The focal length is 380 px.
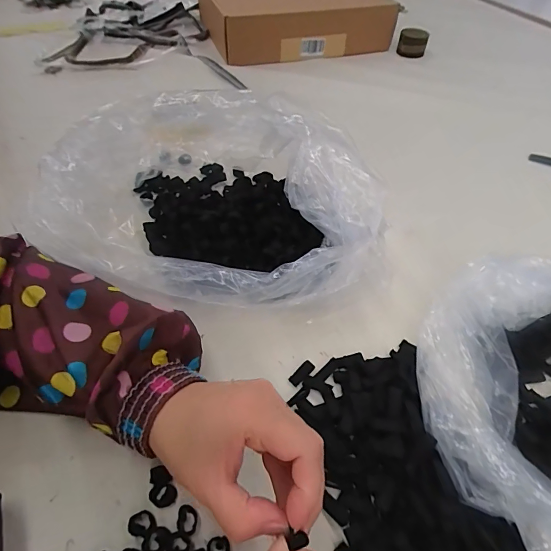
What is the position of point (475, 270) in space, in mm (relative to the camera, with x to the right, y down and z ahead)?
(180, -5, 340)

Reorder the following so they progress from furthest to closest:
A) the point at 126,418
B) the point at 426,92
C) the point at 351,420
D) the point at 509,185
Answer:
1. the point at 426,92
2. the point at 509,185
3. the point at 351,420
4. the point at 126,418

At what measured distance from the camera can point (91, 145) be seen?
16.41 inches

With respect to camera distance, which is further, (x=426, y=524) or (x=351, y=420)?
(x=351, y=420)

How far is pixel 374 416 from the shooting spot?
29.0 centimetres

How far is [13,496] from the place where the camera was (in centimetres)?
26.5

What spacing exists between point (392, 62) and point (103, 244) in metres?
0.700

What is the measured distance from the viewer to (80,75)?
0.721 meters

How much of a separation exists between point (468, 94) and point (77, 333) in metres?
0.743

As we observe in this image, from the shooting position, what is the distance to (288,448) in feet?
0.616

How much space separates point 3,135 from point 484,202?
0.719 metres

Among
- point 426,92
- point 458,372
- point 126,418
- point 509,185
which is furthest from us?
point 426,92

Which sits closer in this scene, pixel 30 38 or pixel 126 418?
pixel 126 418

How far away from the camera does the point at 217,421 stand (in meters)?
0.206

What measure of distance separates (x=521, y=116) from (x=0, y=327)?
778 millimetres

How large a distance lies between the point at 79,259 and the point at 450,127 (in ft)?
1.944

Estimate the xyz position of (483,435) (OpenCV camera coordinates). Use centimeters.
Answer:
(14.3, 11.1, 26.1)

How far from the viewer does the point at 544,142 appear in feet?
1.957

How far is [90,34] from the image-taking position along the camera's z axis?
77.8 cm

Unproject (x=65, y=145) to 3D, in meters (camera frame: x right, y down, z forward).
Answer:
(-0.226, -0.140, 0.405)

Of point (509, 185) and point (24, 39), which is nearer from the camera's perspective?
point (509, 185)

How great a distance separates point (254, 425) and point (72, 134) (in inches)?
14.76

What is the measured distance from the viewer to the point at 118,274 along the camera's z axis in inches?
12.33
